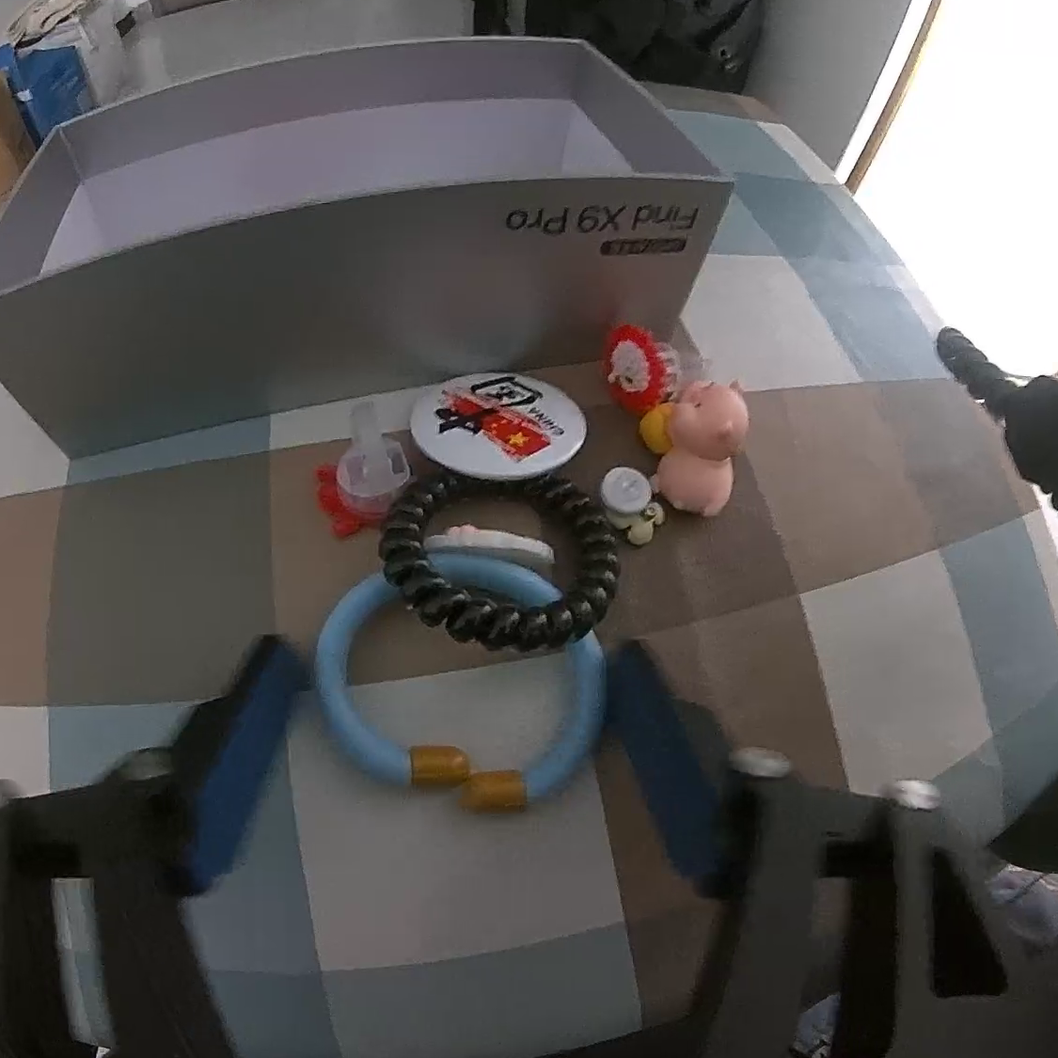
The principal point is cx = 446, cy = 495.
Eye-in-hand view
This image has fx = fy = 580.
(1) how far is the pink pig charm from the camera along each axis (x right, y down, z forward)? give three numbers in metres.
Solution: [0.061, -0.022, 0.125]
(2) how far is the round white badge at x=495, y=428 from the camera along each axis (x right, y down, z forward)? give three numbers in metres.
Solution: [0.011, -0.018, 0.132]
